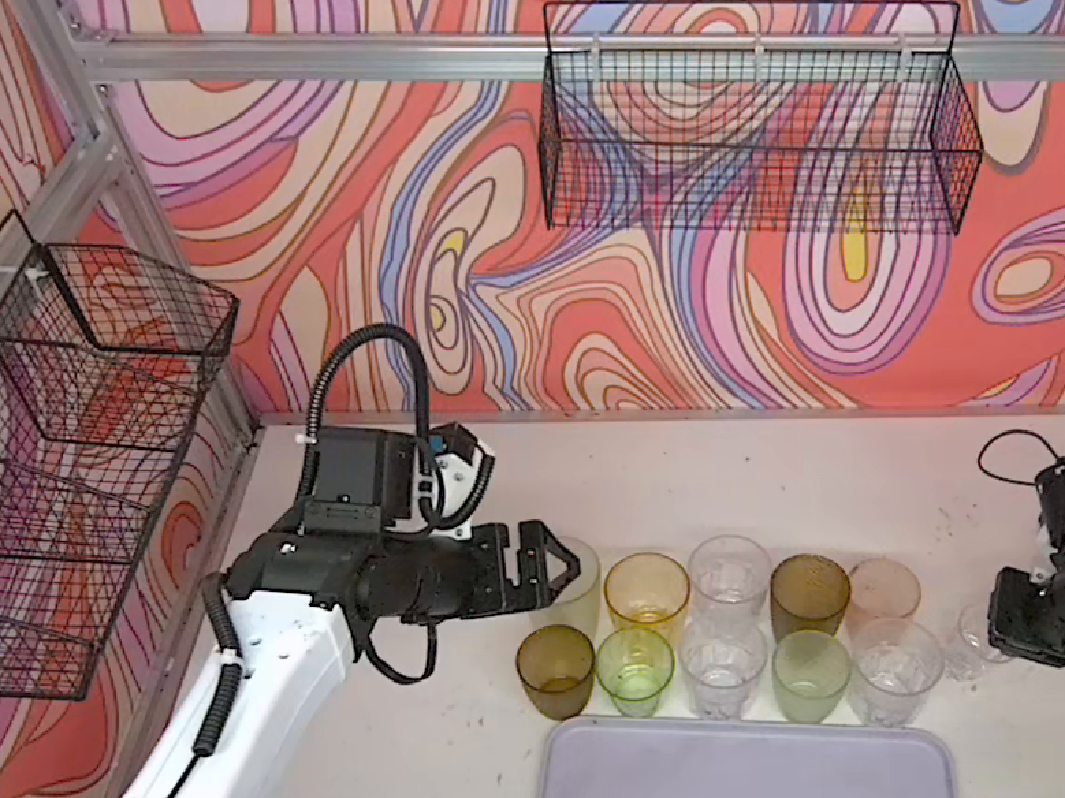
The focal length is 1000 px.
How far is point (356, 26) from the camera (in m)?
0.913
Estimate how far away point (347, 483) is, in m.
0.636
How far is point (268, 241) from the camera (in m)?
1.077
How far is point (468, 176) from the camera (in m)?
1.028
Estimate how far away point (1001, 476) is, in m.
0.877
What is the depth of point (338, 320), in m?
1.156
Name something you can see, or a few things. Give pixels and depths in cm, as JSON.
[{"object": "amber yellow cup", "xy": [641, 590], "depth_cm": 98.8}, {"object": "brown olive textured cup", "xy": [808, 589], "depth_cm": 99.7}, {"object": "pale yellow textured cup", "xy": [583, 606], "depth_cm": 94.3}]
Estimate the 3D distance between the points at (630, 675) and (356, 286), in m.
0.535
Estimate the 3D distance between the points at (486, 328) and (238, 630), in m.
0.697
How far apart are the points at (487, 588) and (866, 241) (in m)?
0.618
